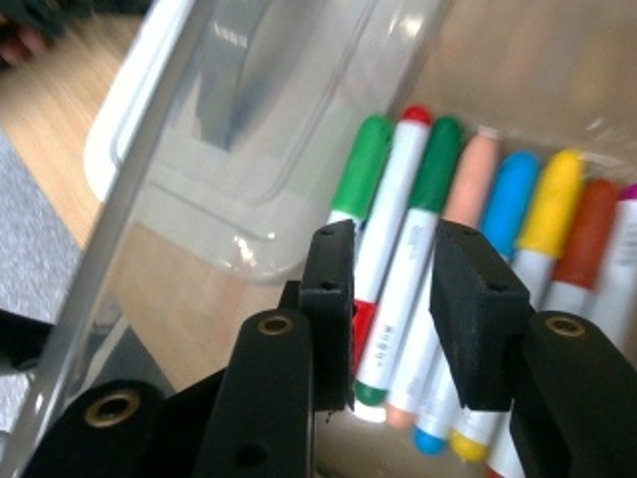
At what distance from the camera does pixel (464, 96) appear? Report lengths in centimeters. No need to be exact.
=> It's 21 cm away.
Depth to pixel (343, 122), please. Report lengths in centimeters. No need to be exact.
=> 23 cm from the camera.
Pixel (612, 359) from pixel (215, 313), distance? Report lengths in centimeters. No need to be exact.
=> It's about 21 cm.
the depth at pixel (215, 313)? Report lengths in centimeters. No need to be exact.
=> 24 cm or so.
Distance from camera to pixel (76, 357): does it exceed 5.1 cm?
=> yes
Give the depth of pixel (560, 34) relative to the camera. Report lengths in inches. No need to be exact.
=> Estimated at 8 in.
